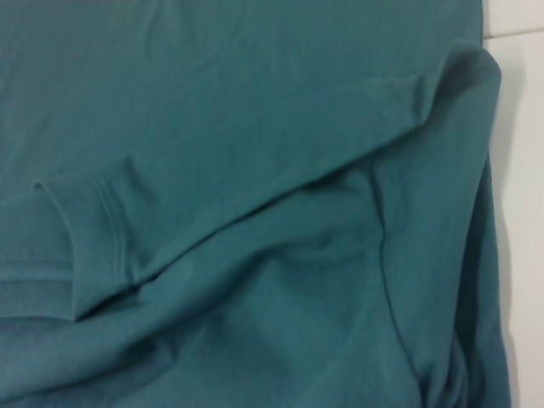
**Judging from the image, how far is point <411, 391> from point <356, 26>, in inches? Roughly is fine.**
9 inches

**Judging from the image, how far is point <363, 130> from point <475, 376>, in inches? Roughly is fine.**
5 inches

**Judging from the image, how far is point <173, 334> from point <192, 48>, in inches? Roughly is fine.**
8 inches

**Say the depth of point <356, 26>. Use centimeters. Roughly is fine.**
32 centimeters

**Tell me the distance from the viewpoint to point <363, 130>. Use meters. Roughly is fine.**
0.26 meters

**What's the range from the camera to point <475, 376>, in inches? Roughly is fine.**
8 inches

